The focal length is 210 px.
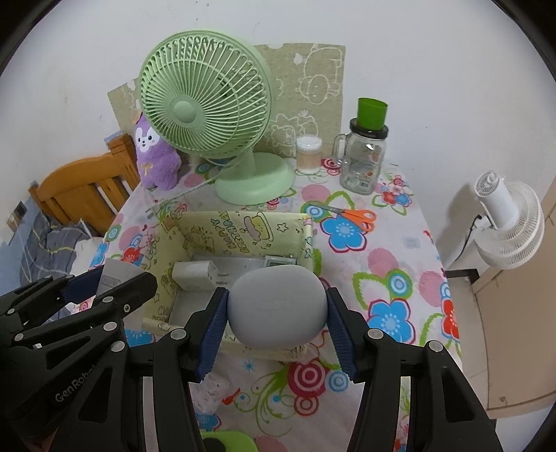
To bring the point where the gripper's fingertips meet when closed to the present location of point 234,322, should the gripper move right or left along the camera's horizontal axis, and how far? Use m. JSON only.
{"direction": "left", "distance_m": 0.023}

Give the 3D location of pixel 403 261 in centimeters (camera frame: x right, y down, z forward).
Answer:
(20.8, 3.8, 30.4)

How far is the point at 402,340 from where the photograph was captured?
0.229 metres

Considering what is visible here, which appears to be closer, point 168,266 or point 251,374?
point 251,374

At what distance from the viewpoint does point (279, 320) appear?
10.3cm

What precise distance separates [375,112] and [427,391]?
363 mm

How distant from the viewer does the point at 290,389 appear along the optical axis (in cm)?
21.0

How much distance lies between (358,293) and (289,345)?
0.211m

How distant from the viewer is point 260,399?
204mm

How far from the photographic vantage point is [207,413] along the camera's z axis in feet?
0.578

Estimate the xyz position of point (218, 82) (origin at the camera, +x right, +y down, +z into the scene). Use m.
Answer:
(-0.067, -0.179, 0.192)

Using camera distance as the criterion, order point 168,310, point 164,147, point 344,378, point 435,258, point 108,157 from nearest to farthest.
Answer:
point 344,378, point 168,310, point 435,258, point 164,147, point 108,157

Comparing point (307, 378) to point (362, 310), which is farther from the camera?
point (362, 310)

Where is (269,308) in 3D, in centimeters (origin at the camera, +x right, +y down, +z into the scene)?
(-0.3, 3.6, 10.6)

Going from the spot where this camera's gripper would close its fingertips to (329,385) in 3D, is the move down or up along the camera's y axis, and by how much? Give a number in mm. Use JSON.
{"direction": "down", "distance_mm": 142}

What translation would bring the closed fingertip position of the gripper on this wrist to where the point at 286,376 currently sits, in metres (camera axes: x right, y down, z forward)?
(0.011, 0.132, 0.092)

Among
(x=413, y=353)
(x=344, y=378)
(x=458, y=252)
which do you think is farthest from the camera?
(x=458, y=252)

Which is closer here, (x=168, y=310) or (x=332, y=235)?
(x=168, y=310)

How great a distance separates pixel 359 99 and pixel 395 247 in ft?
0.848

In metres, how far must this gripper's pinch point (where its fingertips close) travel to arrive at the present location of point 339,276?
0.195

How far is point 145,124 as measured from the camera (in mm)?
385

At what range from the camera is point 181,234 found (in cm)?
29.1

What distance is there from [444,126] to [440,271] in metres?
0.390

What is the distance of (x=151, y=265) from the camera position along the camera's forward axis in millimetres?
232

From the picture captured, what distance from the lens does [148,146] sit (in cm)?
39.8

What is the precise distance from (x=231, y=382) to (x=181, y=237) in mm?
212

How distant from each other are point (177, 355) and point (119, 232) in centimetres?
47.3
